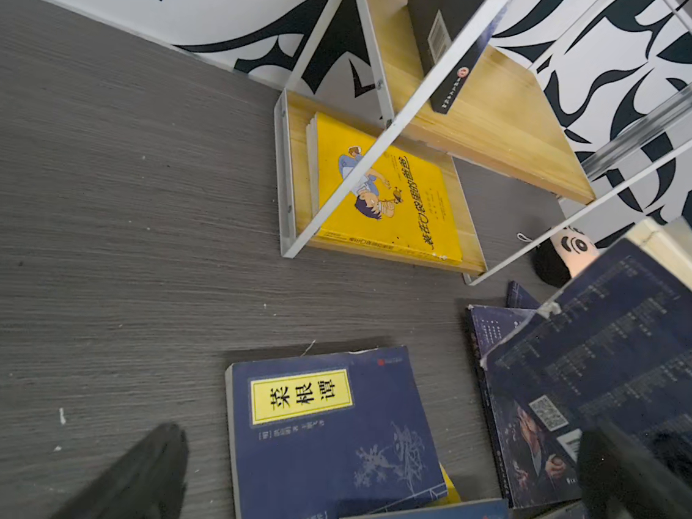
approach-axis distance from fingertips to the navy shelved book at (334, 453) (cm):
16
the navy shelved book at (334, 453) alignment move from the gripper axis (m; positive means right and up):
-0.04, -0.23
